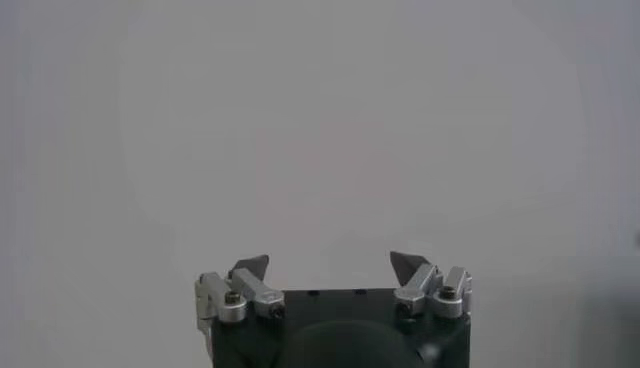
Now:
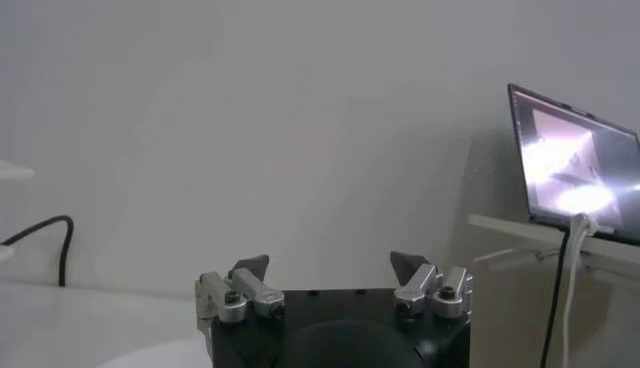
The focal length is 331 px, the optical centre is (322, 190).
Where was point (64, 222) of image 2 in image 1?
out of view
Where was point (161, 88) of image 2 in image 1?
[185, 237]
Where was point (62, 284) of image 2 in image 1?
out of view
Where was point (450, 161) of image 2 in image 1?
[556, 331]
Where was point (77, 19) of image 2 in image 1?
[107, 164]
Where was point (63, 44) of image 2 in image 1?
[88, 190]
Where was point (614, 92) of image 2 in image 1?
out of view
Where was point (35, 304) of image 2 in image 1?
out of view
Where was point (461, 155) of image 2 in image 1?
[571, 322]
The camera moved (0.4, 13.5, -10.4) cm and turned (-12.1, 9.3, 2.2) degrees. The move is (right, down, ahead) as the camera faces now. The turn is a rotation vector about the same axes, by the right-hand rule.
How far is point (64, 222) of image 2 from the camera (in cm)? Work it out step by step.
Match in image 1: out of view, so can't triangulate
Depth ≈ 47.1 cm
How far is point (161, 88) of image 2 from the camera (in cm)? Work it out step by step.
Match in image 1: (185, 237)
Lens distortion: small
With the camera's turn undone = (185, 237) rotated by (12.1, -9.3, -2.2) degrees = (119, 174)
Parallax in y = 174 - 88 = 86 px
Pixels from centre = 174 - 190 = -16 px
Depth = (focal length × move down - pixels from centre × move ahead) / parallax = (331 × 13.5 - (-16) × (-10.4)) / 86 = (4468.5 - 166.4) / 86 = 4302.1 / 86 = 50.0 cm
